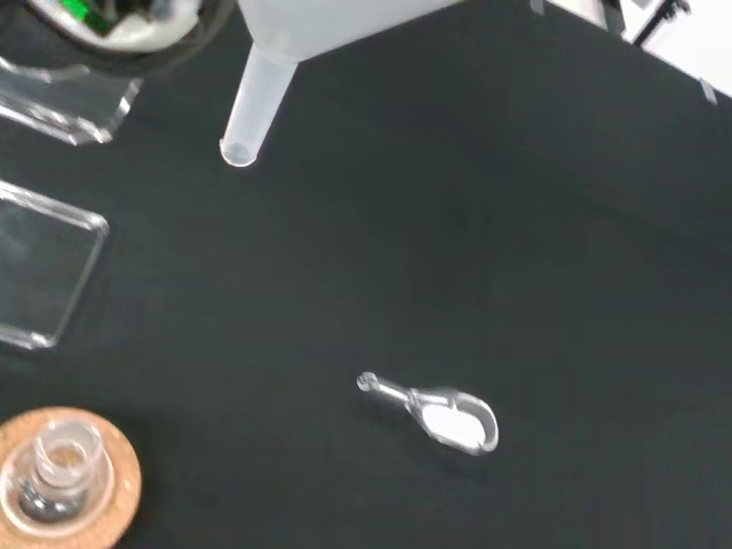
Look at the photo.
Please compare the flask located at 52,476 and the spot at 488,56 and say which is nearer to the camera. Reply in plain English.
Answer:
Depth-wise, of the flask located at 52,476 and the spot at 488,56, the nearer is the flask located at 52,476.
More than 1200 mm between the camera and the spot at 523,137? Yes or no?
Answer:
no
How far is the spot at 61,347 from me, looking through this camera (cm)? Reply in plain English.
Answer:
From the lens, the spot at 61,347 is about 40.1 cm away.
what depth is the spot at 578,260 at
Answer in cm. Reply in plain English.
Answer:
The depth of the spot at 578,260 is 64.9 cm.
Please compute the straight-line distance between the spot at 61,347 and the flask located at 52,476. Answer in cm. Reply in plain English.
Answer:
The spot at 61,347 and the flask located at 52,476 sit about 11.8 cm from each other.
